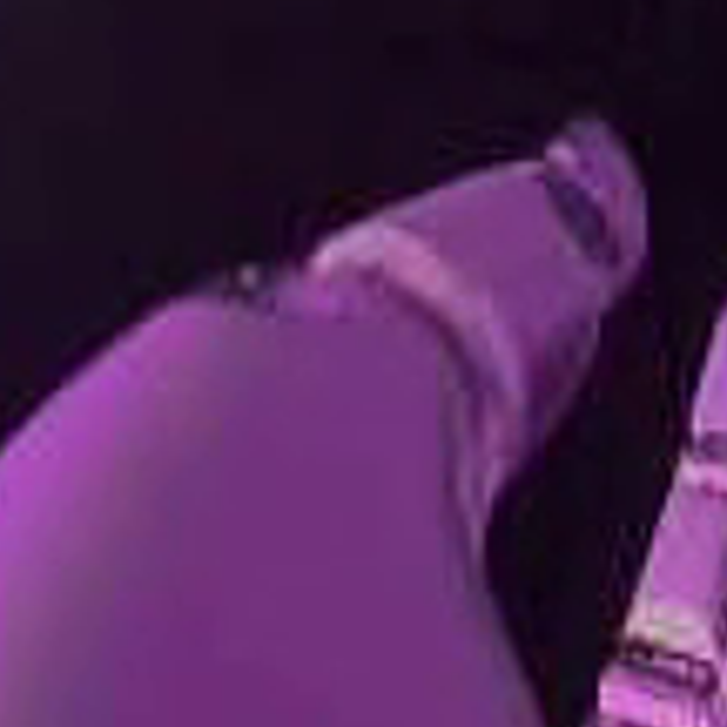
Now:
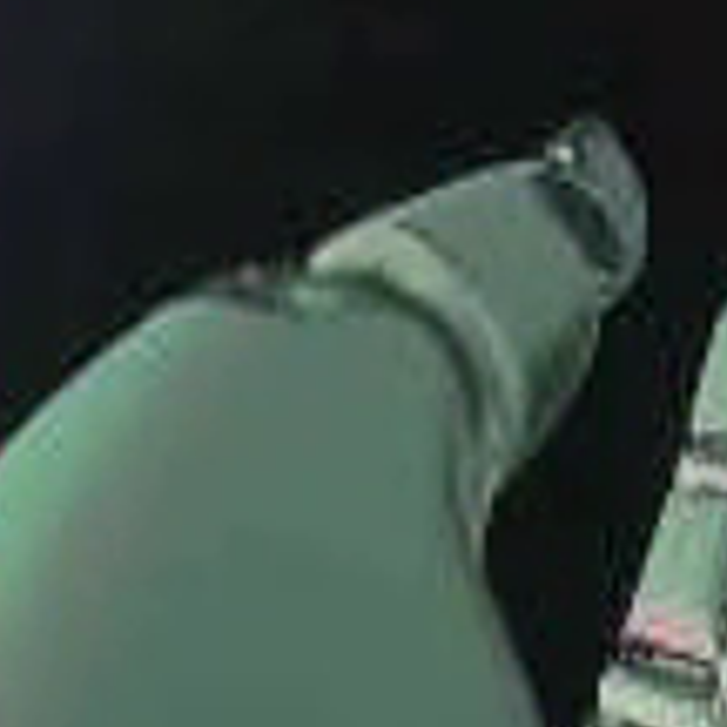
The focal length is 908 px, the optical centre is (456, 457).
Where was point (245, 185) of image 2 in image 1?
[228, 140]
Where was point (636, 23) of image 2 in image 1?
out of view
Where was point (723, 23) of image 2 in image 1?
out of view
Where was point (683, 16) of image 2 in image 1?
out of view
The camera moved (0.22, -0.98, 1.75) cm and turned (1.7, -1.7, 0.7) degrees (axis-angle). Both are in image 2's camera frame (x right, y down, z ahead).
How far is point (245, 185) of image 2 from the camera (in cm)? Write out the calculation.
In image 1: (228, 140)
Lens distortion: too large to triangulate
Estimated depth ≈ 80.7 cm
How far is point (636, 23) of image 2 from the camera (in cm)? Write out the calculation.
In image 1: out of view, so can't triangulate
Estimated depth ≈ 67.3 cm
